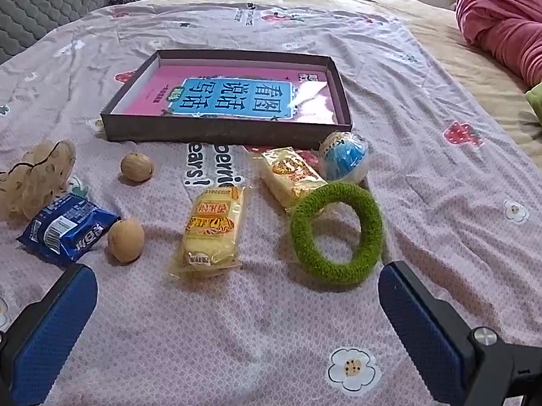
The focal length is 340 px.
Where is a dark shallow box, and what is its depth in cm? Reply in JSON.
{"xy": [227, 130], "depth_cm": 38.2}
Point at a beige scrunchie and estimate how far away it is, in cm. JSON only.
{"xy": [33, 180], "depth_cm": 26.2}
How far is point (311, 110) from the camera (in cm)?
44.7
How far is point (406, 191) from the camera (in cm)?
31.2
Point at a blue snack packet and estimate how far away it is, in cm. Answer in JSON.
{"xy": [67, 228], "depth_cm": 24.6}
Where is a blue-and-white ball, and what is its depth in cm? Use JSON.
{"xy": [346, 157], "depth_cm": 28.9}
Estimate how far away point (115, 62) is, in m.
0.59
